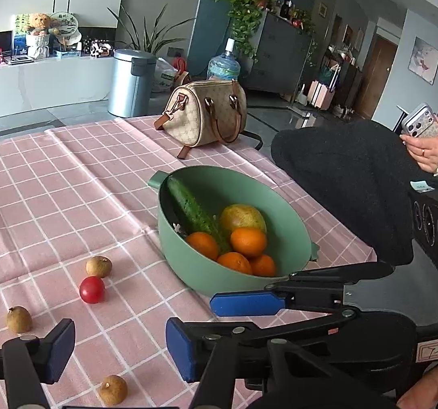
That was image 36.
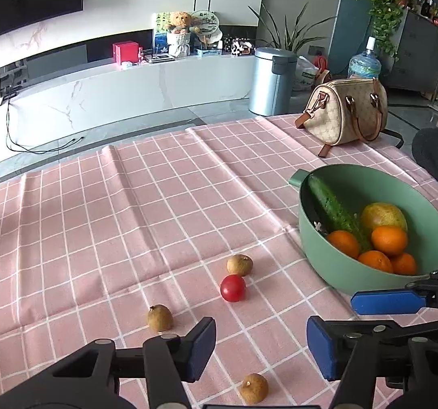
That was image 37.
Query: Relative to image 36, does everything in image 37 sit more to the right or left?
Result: right
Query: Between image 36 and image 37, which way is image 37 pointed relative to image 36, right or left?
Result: left
